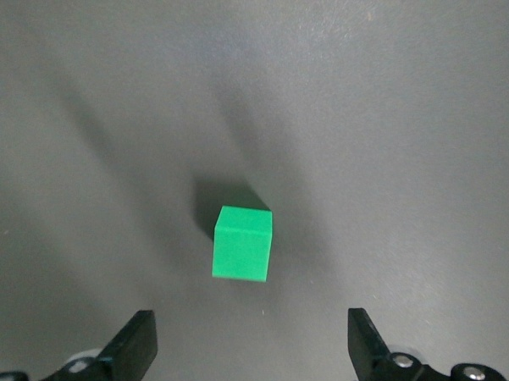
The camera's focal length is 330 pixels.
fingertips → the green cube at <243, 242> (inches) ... 2.2
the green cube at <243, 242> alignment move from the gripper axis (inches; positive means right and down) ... [-0.3, -1.5]
